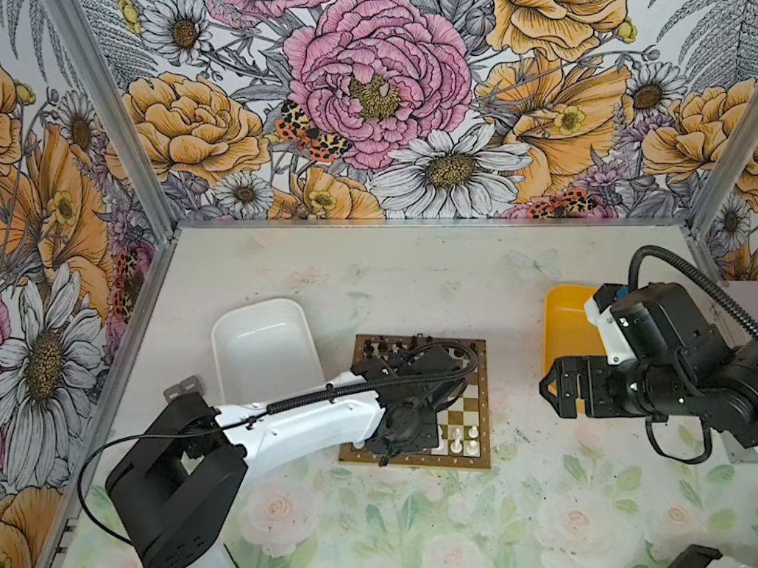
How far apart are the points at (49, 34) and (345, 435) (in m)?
0.806
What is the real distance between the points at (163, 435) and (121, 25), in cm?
78.4
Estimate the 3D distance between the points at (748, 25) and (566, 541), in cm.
89.8
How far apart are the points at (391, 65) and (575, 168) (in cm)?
45.4
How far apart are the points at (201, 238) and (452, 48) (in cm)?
67.8
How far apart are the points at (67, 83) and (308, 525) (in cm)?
81.8
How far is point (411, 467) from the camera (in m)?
0.886
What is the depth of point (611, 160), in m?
1.170
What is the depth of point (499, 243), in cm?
121.9
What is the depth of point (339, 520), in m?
0.836
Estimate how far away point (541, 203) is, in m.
1.269
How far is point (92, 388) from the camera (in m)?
1.004
